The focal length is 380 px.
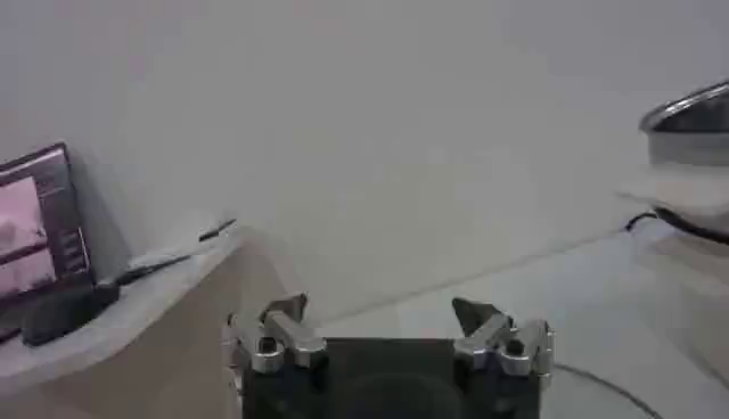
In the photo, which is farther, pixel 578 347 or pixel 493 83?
pixel 493 83

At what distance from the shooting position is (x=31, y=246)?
24.38 inches

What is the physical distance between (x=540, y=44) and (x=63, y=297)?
69.5 cm

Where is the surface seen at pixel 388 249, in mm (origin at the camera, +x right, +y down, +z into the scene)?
(46, 68, 644)

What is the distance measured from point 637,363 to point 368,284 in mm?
396

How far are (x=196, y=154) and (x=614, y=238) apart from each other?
0.690 metres

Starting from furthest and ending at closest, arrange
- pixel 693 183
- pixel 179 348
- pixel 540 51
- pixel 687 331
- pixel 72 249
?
1. pixel 179 348
2. pixel 72 249
3. pixel 540 51
4. pixel 687 331
5. pixel 693 183

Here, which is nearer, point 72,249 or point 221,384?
point 72,249

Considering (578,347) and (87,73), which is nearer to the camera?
(578,347)

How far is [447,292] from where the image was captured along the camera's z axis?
62.7 cm

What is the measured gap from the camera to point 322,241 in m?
0.650

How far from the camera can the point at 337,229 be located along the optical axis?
0.642 m

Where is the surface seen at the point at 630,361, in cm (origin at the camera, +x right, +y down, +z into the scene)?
(26.3, 14.8, 36.5)

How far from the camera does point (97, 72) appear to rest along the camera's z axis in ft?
1.996

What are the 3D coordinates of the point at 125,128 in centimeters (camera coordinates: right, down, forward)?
(-39.6, -13.8, 62.7)

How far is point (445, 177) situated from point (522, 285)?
20.1 centimetres

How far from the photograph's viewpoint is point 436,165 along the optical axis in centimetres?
60.1

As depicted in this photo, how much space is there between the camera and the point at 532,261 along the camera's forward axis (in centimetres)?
61.3

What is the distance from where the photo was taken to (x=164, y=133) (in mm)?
624

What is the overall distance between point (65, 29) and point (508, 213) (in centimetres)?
77.0

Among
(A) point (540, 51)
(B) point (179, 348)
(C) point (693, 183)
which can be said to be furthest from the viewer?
(B) point (179, 348)

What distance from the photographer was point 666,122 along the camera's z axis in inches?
13.55

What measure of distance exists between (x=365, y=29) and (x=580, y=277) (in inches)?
18.71
